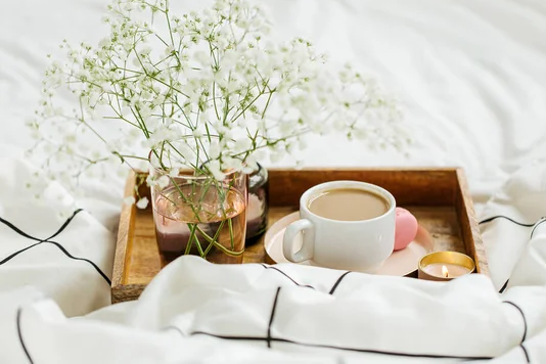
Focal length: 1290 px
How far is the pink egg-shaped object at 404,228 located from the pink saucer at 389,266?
The pink egg-shaped object at 404,228 and the pink saucer at 389,266 sit about 4.1 cm from each other.
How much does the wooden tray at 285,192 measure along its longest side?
Tip to tip, the wooden tray at 285,192 measures about 34.6 cm.
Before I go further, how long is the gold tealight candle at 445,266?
Along its longest axis, the gold tealight candle at 445,266 measures 5.0 cm.
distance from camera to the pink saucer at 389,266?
The range from the camera to the pink saucer at 389,266 is 114.3 cm.
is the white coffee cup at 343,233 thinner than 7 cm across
No
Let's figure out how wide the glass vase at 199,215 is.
The width of the glass vase at 199,215 is 8.5 cm.
